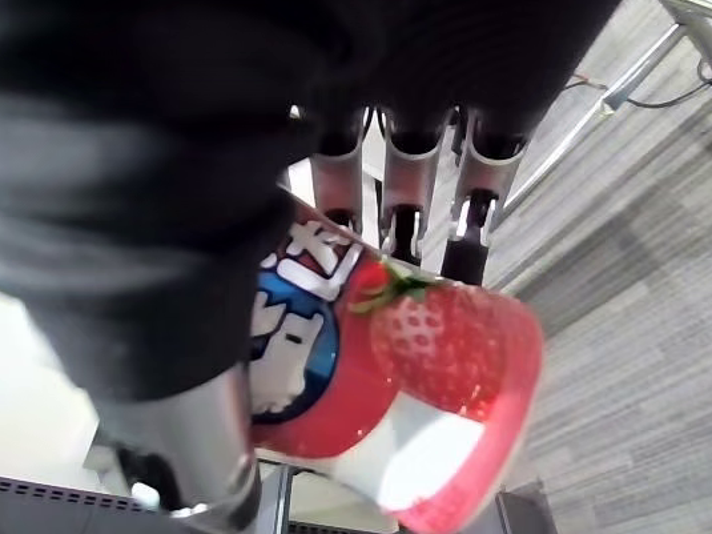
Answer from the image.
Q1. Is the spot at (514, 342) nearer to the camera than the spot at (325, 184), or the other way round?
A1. spot at (514, 342)

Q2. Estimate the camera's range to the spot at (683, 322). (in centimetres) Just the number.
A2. 66.5

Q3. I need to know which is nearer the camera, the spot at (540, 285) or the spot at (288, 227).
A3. spot at (288, 227)

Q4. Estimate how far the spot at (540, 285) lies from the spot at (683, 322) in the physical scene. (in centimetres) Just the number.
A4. 30.1

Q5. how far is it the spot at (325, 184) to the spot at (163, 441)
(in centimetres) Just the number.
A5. 9.8

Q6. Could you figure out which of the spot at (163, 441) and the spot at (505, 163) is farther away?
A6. spot at (505, 163)

